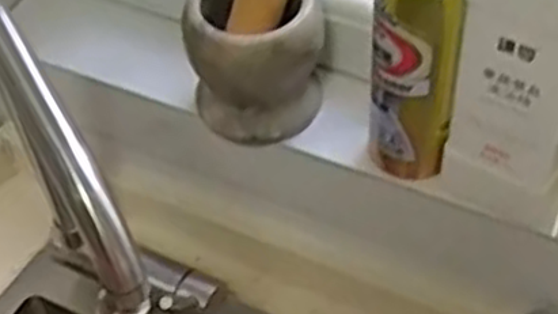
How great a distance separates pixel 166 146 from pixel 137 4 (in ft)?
0.490

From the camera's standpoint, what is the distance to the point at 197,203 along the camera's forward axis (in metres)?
0.811

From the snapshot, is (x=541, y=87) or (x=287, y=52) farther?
(x=287, y=52)

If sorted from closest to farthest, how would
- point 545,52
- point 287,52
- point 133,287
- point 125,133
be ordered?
1. point 133,287
2. point 545,52
3. point 287,52
4. point 125,133

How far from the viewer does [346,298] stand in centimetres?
75.6

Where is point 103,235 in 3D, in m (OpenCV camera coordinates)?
(-0.088, 0.040, 0.452)

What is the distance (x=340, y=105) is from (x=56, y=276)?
29.1cm

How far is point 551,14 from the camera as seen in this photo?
0.508 metres

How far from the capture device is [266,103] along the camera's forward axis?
2.227 feet

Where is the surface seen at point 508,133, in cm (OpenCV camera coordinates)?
(14.8, -1.5, 58.7)

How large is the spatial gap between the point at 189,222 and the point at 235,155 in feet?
0.244

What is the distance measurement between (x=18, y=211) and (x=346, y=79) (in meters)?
0.354

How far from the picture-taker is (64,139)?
454mm

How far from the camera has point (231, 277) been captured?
79.4cm

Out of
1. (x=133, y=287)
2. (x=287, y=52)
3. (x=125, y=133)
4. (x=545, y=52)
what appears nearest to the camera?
(x=133, y=287)

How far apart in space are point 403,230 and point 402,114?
274mm

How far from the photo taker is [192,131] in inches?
31.44

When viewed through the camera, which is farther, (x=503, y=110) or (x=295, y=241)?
(x=295, y=241)

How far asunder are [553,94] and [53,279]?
0.464 m

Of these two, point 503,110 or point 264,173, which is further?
point 264,173

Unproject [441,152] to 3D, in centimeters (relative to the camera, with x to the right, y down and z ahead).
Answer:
(11.9, -0.3, 66.0)

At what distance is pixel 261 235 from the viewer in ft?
2.663

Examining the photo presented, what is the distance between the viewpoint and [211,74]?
667 millimetres
